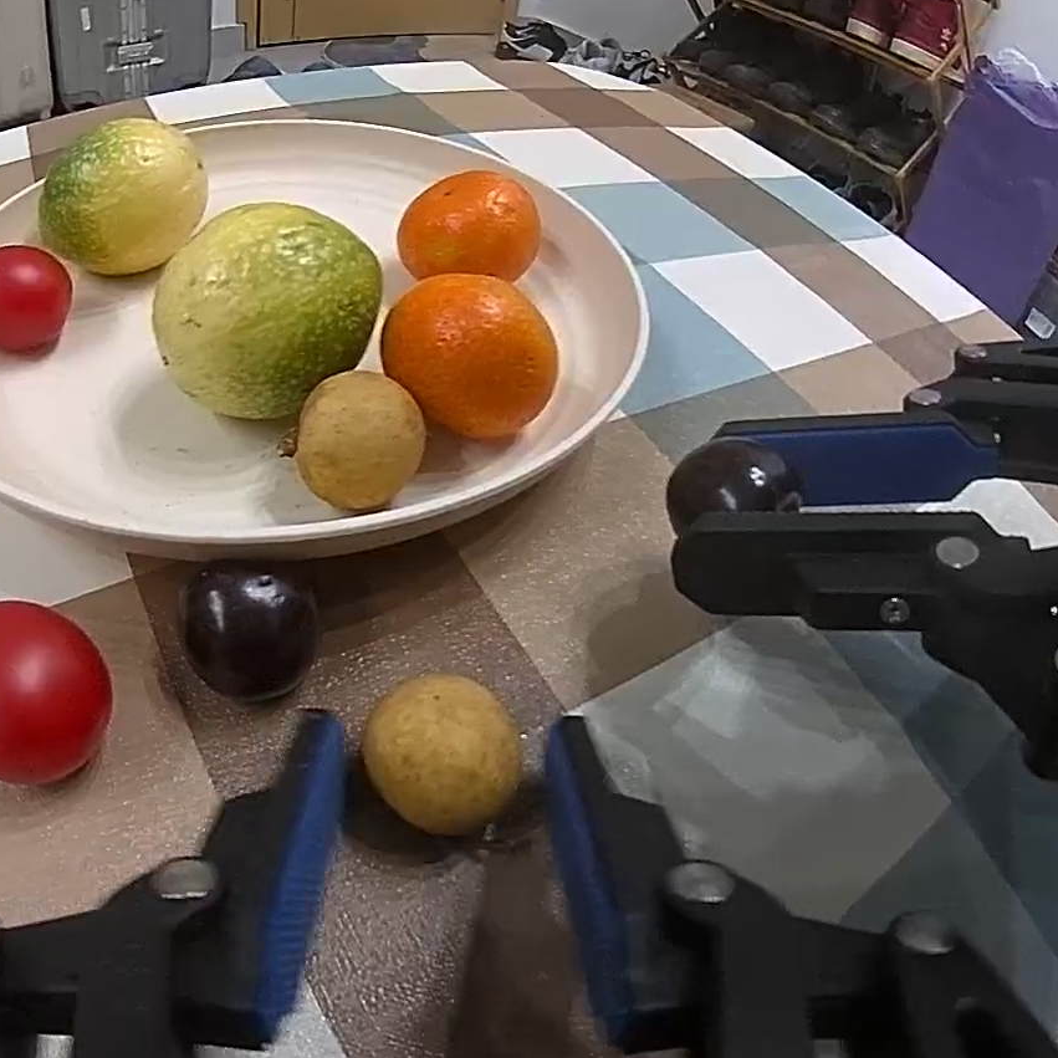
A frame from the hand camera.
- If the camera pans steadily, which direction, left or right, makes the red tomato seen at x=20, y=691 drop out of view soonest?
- right
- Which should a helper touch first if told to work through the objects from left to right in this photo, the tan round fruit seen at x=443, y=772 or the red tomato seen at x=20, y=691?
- the red tomato
